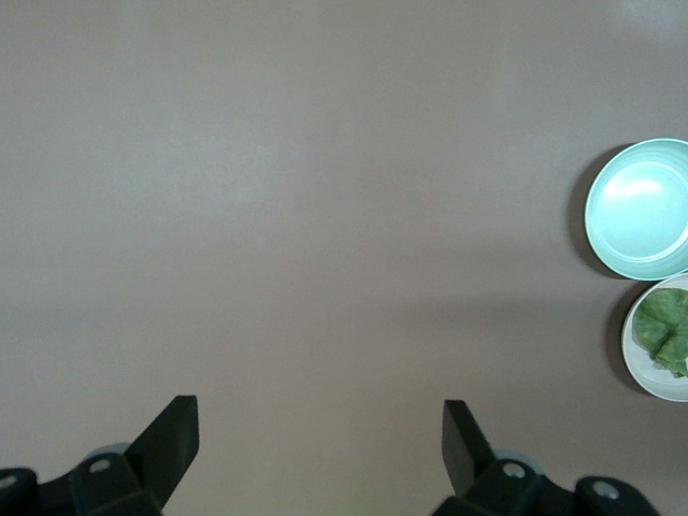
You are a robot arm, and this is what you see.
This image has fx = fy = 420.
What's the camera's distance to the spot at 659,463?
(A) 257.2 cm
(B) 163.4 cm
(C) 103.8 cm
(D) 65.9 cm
D
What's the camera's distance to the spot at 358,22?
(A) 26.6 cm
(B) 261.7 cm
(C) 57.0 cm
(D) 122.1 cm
C
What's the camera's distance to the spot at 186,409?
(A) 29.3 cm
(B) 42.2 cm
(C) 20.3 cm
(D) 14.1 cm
D
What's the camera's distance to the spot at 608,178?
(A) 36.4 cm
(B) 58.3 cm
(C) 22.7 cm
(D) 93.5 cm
B
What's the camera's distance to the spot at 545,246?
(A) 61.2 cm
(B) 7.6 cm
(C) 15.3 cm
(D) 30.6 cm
A
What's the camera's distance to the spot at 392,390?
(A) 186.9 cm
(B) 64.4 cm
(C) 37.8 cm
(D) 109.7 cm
B
